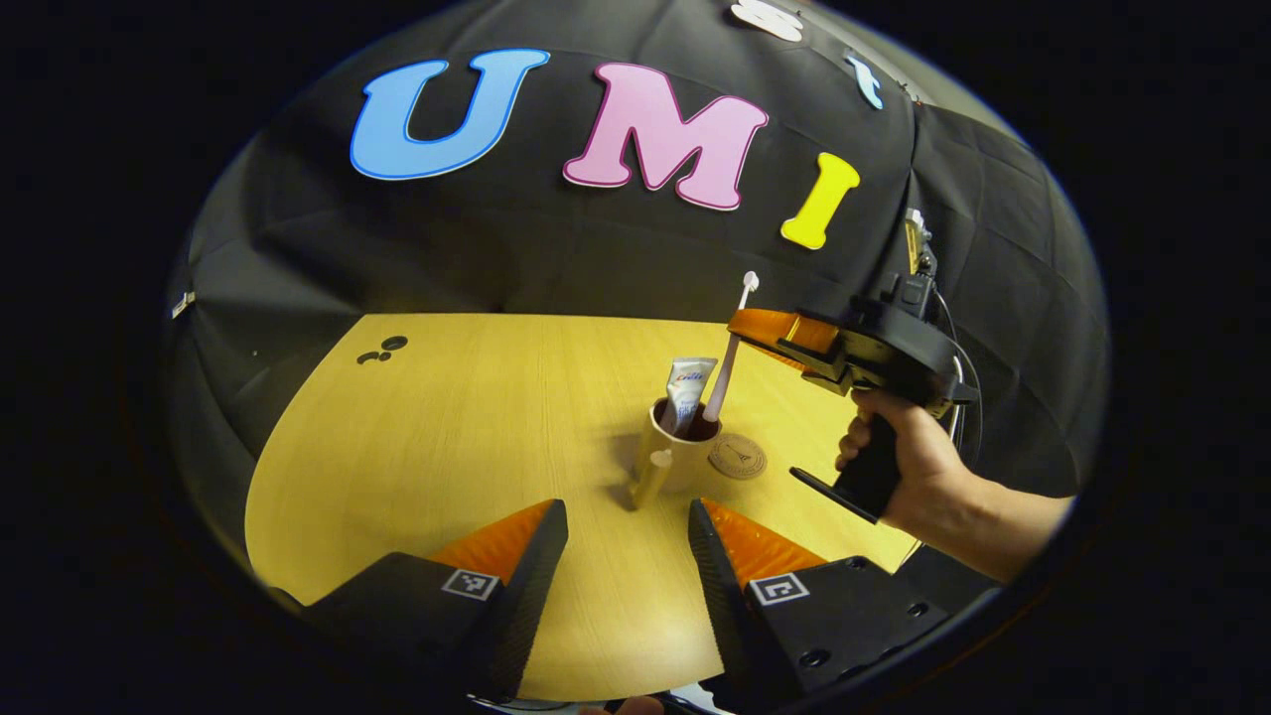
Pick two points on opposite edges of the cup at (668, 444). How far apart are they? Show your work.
Physical size ~ 7.0 cm
Edges: (641, 438), (708, 453)
Size in pixels = sqrt((708 - 641)**2 + (453 - 438)**2) = 69 px
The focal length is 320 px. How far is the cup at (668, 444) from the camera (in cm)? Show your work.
Depth = focal length * physical size / size in pixels = 320 * 7.0 / 69 = 32.5 cm
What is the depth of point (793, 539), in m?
0.283
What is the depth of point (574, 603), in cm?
19.9
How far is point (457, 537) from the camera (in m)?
0.228
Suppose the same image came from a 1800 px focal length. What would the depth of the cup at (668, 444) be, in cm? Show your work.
Depth = focal length * physical size / size in pixels = 1800 * 7.0 / 69 = 182.6 cm
